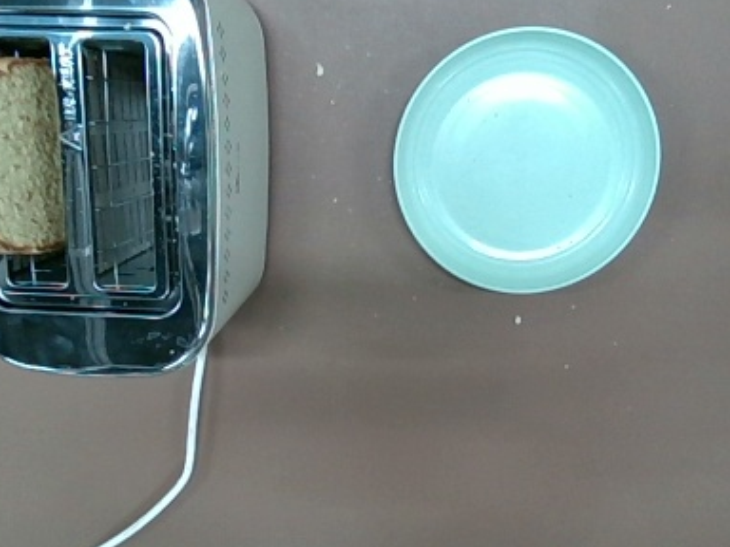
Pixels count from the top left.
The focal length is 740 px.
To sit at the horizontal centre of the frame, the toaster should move right.
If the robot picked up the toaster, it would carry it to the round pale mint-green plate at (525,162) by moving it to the right in the frame.
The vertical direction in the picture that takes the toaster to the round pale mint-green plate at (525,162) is down.
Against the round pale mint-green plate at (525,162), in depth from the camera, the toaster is closer.
